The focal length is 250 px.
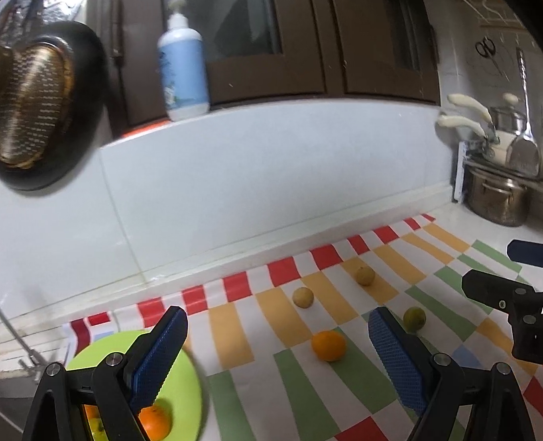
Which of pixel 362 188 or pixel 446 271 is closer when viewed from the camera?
pixel 446 271

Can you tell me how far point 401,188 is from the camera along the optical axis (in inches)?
17.91

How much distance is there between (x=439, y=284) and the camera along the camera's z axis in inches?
11.18

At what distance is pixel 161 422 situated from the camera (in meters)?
0.14

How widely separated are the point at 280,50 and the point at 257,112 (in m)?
0.16

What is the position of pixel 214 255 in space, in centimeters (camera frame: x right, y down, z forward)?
(-8.4, 5.1, 35.0)

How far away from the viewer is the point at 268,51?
1.133ft

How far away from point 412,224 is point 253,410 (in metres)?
0.43

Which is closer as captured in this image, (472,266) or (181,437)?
(181,437)

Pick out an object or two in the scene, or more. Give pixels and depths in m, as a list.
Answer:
- green plate [185, 394]: 0.183 m

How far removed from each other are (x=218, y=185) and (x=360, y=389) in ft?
0.96

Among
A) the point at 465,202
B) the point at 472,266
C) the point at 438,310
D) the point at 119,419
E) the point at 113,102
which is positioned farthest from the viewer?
the point at 465,202

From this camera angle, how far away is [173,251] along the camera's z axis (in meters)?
0.33

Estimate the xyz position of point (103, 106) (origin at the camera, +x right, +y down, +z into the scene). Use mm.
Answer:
(-202, -143, 222)

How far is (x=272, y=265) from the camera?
1.208 feet

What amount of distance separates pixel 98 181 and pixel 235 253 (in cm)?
22.3

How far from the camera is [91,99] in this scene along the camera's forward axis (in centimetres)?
19.9

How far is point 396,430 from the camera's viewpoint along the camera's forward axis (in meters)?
0.13
